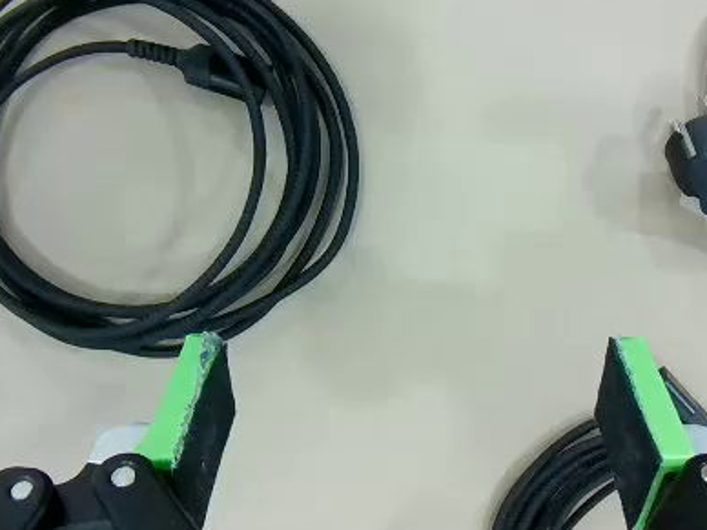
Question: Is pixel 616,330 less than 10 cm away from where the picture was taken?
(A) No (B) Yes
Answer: A

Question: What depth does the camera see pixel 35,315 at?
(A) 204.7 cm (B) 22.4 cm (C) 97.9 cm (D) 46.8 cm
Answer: B

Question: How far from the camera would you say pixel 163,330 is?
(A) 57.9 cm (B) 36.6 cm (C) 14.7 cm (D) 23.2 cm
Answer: D

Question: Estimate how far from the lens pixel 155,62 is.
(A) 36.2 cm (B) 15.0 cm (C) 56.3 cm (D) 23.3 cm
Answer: D

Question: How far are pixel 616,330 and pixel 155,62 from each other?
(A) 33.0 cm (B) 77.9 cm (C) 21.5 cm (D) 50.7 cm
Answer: C

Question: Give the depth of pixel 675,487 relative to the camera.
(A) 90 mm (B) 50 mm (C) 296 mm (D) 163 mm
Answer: A

